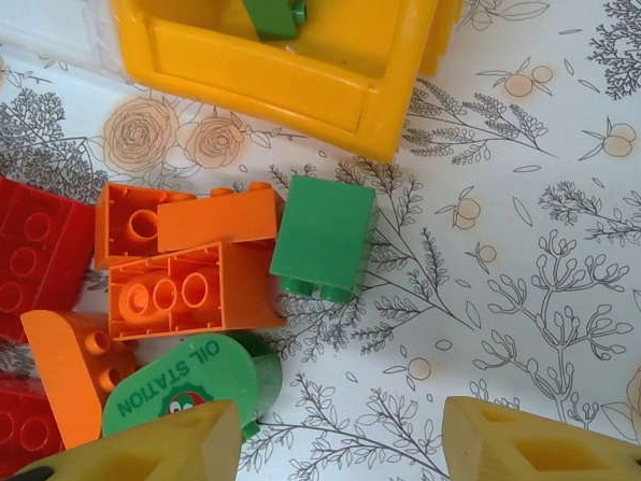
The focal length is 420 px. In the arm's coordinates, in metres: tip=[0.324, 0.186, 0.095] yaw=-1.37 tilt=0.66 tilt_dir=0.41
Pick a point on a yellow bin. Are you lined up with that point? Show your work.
Yellow bin: at (271, 78)
Where the gripper would land, going straight down: (370, 384)
Error right in the image ≈ -0.030 m
Error up in the image ≈ 0.113 m
Image right, in the arm's axes = (cos(yaw), sin(yaw)) = (cos(-1.37), sin(-1.37)) = (0.199, -0.980)
Image up, in the arm's axes = (-sin(yaw), cos(yaw)) = (0.980, 0.199)
Move = error right × image right + error up × image up = -0.030 × (0.199, -0.980) + 0.113 × (0.980, 0.199) = (0.105, 0.052) m
Target = tip + move = (0.324, 0.186) + (0.105, 0.052) = (0.429, 0.238) m
Length of the move = √(0.105² + 0.052²) = 0.117 m
Lined up (within 0.02 m)? 0.117 ≥ 0.02, so no
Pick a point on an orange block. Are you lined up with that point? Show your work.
Orange block: at (197, 288)
Where the gripper would land, going straight down: (370, 384)
Error right in the image ≈ -0.062 m
Error up in the image ≈ 0.037 m
Image right, in the arm's axes = (cos(yaw), sin(yaw)) = (cos(-1.37), sin(-1.37)) = (0.199, -0.980)
Image up, in the arm's axes = (-sin(yaw), cos(yaw)) = (0.980, 0.199)
Move = error right × image right + error up × image up = -0.062 × (0.199, -0.980) + 0.037 × (0.980, 0.199) = (0.024, 0.068) m
Target = tip + move = (0.324, 0.186) + (0.024, 0.068) = (0.348, 0.254) m
Length of the move = √(0.024² + 0.068²) = 0.072 m
Lined up (within 0.02 m)? 0.072 ≥ 0.02, so no
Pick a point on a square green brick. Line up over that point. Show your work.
Square green brick: at (324, 235)
Where the gripper would land, going straight down: (370, 384)
Error right in the image ≈ -0.012 m
Error up in the image ≈ 0.055 m
Image right, in the arm's axes = (cos(yaw), sin(yaw)) = (cos(-1.37), sin(-1.37)) = (0.199, -0.980)
Image up, in the arm's axes = (-sin(yaw), cos(yaw)) = (0.980, 0.199)
Move = error right × image right + error up × image up = -0.012 × (0.199, -0.980) + 0.055 × (0.980, 0.199) = (0.052, 0.023) m
Target = tip + move = (0.324, 0.186) + (0.052, 0.023) = (0.376, 0.209) m
Length of the move = √(0.052² + 0.023²) = 0.057 m
Lined up already (within 0.02 m)? 0.057 ≥ 0.02, so no
